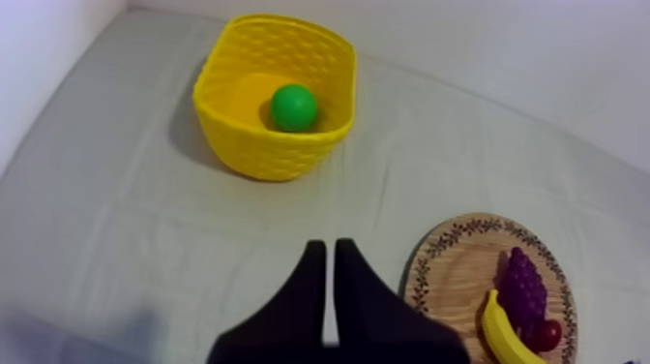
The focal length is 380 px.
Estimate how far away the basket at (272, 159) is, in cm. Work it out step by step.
Physical span ≈ 20.1 cm
Opposite edges: (192, 94), (354, 101)
Apparent span = sqrt((354 - 192)^2 + (101 - 94)^2) = 162 px
Distance from the camera = focal length * physical span / apparent span = 380 * 20.1 / 162 = 47.1 cm
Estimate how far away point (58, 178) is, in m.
0.444
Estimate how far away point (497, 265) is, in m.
0.504
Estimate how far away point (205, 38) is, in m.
0.656
